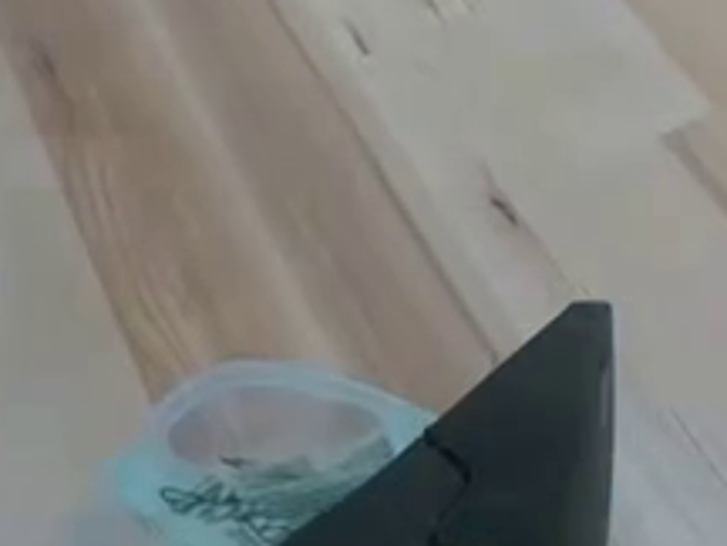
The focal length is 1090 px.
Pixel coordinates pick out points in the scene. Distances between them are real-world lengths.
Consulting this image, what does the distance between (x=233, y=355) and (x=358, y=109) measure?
83 mm

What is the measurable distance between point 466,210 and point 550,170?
0.03m

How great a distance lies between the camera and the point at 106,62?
1.144 feet

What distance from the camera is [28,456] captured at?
0.29m

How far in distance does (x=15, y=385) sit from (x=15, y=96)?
0.10 m

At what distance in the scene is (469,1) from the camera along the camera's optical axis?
1.143ft

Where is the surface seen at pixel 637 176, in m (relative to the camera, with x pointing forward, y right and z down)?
(0.308, 0.079, -0.027)

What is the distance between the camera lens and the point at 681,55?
1.078 ft

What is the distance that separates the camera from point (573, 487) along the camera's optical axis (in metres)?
0.07

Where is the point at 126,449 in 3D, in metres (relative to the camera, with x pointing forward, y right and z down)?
(0.284, -0.054, 0.041)

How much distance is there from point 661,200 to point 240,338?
119 mm

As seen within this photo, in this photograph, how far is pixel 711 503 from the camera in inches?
10.18

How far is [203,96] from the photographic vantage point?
339 millimetres

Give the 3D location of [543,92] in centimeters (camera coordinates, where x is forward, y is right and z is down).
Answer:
(32.6, 5.4, -5.4)

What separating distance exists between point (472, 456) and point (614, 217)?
9.39 inches

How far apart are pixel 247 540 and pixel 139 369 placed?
88 millimetres

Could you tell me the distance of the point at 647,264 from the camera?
293 mm

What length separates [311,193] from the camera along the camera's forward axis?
0.32 m
